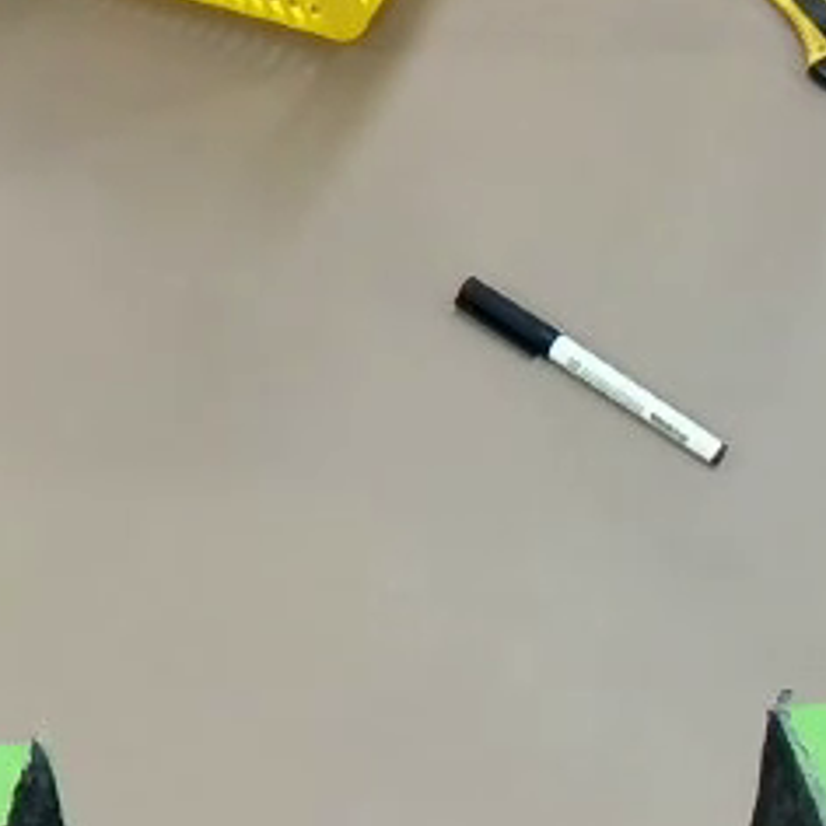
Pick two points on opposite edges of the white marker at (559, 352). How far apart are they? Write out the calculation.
True size ≈ 13.7 cm
Edges: (461, 287), (720, 460)
Size in pixels = √((720 - 461)² + (460 - 287)²) = 311 px
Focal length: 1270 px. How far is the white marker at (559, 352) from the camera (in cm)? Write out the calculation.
Distance from the camera = focal length × true size / size in pixels = 1270 × 13.7 / 311 = 55.9 cm
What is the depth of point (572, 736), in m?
0.489
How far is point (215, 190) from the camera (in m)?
0.614
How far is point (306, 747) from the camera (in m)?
0.503
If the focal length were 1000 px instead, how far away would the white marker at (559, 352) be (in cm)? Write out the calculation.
Distance from the camera = focal length × true size / size in pixels = 1000 × 13.7 / 311 = 44.1 cm
